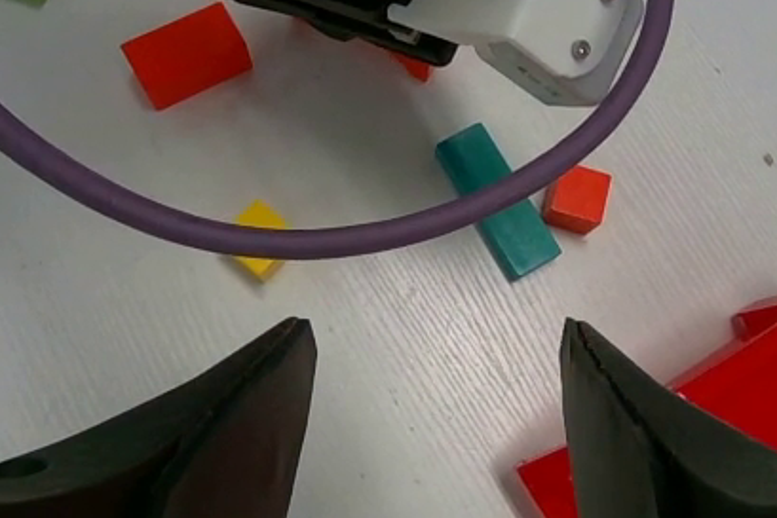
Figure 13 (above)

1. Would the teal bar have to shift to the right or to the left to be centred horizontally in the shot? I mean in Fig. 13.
Left.
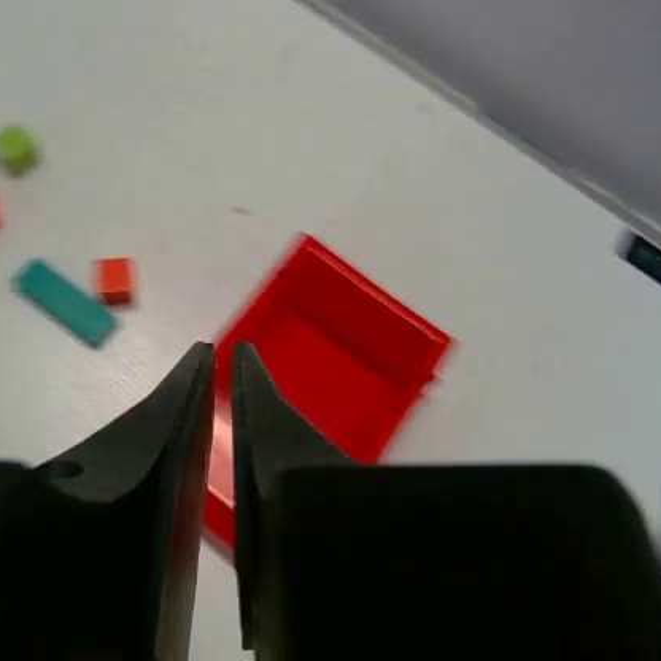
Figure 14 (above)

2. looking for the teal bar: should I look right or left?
Left.
